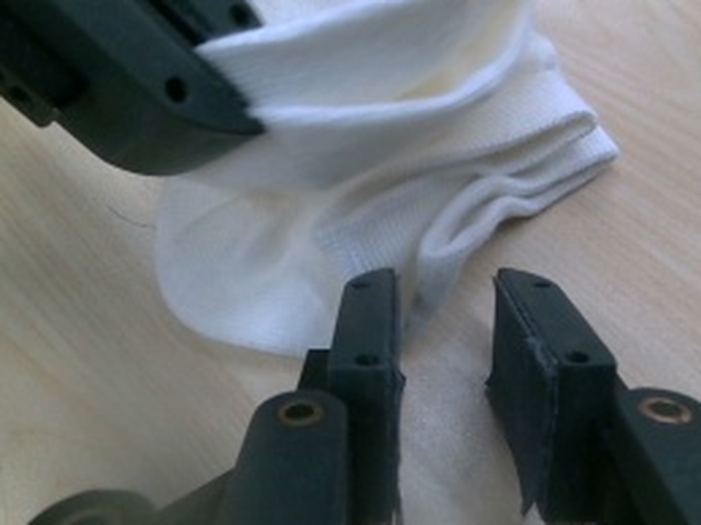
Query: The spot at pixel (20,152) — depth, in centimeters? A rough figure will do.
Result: Around 15cm.
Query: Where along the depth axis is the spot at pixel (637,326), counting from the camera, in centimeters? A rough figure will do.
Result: Its depth is about 11cm.
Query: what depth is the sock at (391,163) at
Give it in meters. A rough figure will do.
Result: About 0.10m.
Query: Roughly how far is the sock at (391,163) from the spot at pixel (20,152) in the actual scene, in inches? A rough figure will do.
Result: It comes to 4in.
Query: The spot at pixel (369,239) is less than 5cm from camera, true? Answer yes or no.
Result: no
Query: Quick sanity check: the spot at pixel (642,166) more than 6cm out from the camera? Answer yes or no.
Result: yes
